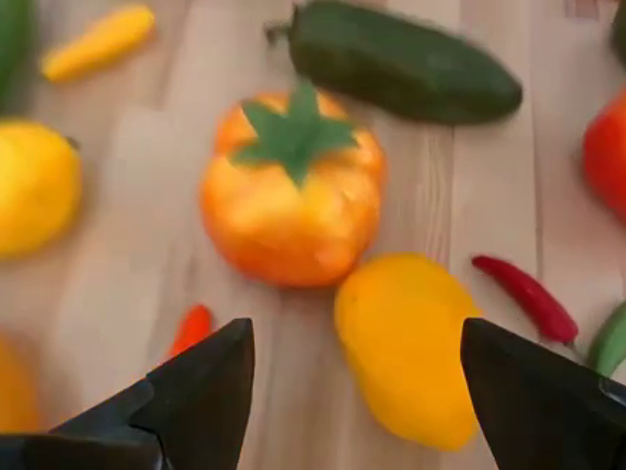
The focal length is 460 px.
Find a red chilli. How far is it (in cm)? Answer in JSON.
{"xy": [558, 327], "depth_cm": 20.6}
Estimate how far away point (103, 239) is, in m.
0.216
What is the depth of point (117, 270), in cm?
21.1
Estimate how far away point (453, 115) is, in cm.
24.0
